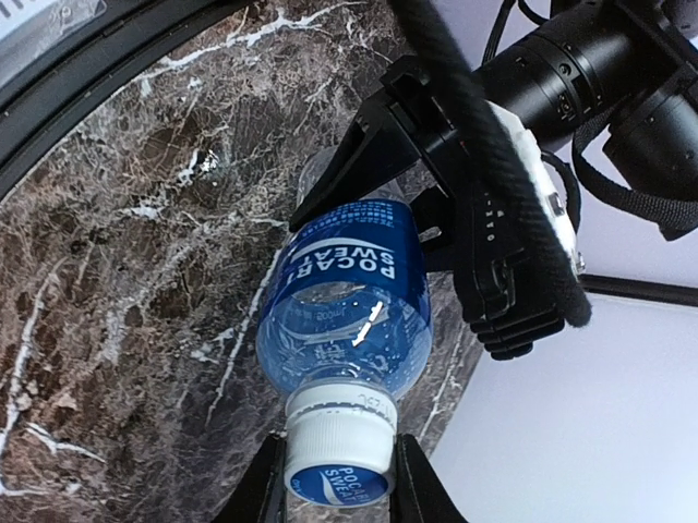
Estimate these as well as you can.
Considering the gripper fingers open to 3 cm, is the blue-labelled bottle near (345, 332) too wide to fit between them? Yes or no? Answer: Yes.
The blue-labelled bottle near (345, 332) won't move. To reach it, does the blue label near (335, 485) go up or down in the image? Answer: Up.
